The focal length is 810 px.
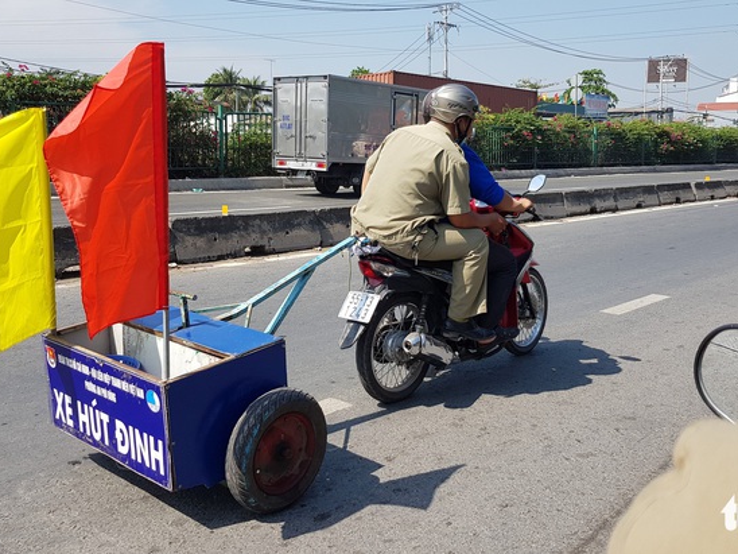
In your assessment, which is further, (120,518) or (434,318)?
(434,318)

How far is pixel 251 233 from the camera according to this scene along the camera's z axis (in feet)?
33.2

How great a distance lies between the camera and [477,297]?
15.9 feet

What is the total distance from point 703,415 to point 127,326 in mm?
3372

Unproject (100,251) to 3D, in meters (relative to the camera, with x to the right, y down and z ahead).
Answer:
(-1.04, -0.10, 3.13)

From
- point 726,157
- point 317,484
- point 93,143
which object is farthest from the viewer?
point 726,157

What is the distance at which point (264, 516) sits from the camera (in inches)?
136

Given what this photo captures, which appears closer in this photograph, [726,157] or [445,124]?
[445,124]

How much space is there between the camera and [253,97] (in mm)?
56243

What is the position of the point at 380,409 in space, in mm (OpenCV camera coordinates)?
(68, 784, 4800)

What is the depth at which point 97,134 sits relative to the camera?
3.03m

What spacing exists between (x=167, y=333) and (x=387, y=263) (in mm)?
1755

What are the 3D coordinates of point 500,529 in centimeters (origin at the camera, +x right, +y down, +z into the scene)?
(55, 105, 337)

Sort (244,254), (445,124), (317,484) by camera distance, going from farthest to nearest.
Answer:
(244,254)
(445,124)
(317,484)

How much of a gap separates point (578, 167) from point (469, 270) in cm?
3527

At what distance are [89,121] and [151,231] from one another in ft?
1.51

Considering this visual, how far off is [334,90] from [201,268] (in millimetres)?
12713

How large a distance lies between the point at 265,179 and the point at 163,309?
20.9 meters

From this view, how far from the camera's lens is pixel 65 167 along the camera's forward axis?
309 cm

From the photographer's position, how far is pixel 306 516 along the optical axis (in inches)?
137

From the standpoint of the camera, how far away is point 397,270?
476 centimetres

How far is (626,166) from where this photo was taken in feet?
135

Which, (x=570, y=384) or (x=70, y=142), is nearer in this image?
(x=70, y=142)
